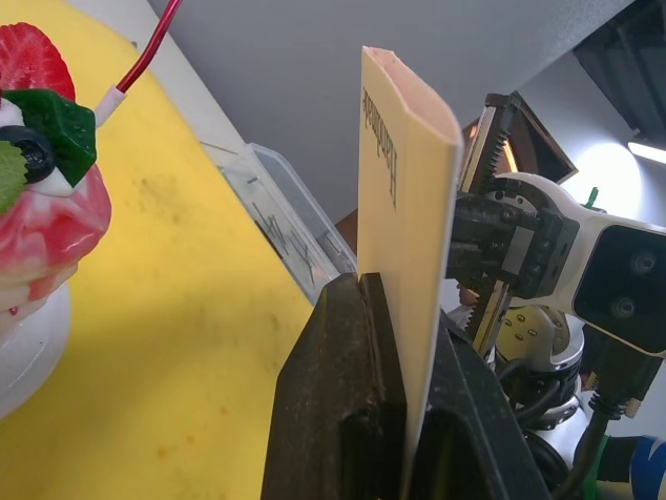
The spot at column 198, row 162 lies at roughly 41.2 centimeters from the camera.
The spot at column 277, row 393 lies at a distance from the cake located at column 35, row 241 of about 8.5 centimeters.
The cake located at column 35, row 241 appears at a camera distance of 10.6 centimeters.
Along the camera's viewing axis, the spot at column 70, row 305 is 18.4 centimeters out.
